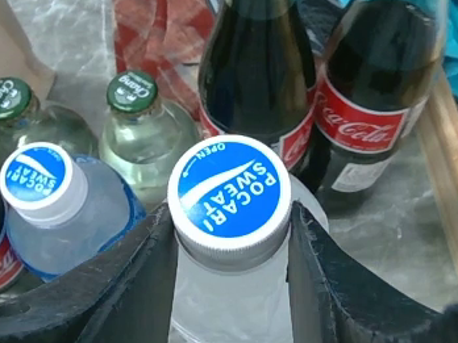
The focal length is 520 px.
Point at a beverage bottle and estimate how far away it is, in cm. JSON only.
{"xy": [382, 57], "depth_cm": 24.3}
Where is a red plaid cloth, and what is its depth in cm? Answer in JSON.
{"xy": [163, 17], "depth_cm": 47.0}
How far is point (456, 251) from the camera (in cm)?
39.4
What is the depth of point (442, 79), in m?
0.417
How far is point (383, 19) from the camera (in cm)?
23.3
